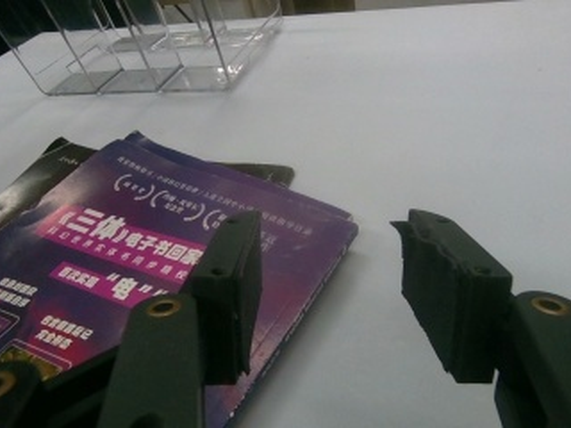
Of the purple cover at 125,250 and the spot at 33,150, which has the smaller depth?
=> The purple cover at 125,250.
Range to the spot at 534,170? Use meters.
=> 0.217 meters.
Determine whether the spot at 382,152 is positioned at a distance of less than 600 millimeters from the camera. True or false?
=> True.
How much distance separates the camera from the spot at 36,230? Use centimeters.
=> 25.2 centimeters.
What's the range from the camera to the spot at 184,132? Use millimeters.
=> 322 millimeters.
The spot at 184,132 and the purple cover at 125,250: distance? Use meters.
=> 0.128 meters.
